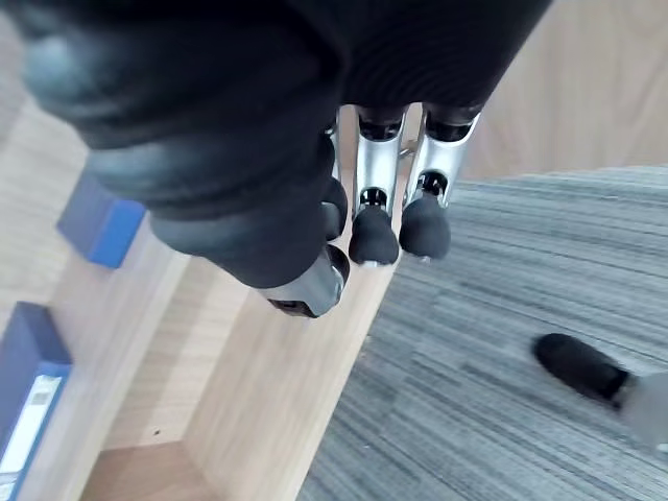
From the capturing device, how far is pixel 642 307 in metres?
0.468

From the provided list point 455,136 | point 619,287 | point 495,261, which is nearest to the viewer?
point 455,136

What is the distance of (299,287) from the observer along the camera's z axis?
9.4cm

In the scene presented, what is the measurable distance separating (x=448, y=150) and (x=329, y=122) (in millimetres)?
69

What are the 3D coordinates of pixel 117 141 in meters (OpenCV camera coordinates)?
(-0.034, -0.020, 0.051)

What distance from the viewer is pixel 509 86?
39.6 cm

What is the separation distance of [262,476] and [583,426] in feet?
1.961

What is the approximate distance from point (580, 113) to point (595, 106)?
0.016 meters

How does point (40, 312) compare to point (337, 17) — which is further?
point (40, 312)

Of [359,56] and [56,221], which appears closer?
[359,56]

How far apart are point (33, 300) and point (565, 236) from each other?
0.920 metres

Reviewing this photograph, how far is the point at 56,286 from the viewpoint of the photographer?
539 millimetres

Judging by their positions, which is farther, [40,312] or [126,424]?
[126,424]

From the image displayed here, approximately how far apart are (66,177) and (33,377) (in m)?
0.317

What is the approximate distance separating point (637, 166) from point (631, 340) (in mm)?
293

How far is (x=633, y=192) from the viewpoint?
51.7 centimetres

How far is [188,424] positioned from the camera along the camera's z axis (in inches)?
31.80

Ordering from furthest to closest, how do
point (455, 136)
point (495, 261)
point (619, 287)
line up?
point (495, 261) > point (619, 287) > point (455, 136)

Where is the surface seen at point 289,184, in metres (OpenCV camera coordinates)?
(-0.007, -0.016, 0.066)

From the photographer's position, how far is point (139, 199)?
64 millimetres

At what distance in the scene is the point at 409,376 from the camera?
2.060 ft

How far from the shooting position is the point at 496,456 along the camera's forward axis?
51.0 centimetres

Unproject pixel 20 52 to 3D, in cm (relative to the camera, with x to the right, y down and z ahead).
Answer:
(-43.0, -29.6, 42.9)
